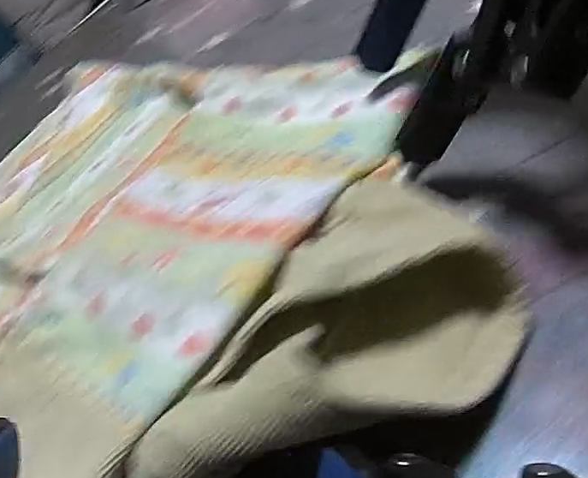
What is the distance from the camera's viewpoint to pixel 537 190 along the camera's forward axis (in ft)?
0.639

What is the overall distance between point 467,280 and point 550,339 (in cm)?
2.7

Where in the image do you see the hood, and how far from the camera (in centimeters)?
(369,325), 16.1 centimeters

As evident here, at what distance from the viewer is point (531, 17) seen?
6.11 inches

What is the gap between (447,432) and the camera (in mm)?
148

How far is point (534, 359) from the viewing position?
0.501 ft

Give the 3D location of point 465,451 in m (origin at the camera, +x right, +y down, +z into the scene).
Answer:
(0.042, 0.049, 0.142)

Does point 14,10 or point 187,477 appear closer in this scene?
point 187,477

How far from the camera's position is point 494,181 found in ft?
0.676

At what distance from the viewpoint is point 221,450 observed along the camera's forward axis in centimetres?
13.9

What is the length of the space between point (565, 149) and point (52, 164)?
30.0 centimetres

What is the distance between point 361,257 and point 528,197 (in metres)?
0.070

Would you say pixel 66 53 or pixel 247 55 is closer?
pixel 247 55

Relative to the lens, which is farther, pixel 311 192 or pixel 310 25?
pixel 310 25

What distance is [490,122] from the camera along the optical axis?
23.0 centimetres

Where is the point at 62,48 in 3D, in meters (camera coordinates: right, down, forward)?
(-0.242, -0.210, 0.632)

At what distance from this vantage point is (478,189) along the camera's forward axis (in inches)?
8.11

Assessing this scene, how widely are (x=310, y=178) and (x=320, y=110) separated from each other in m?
0.054
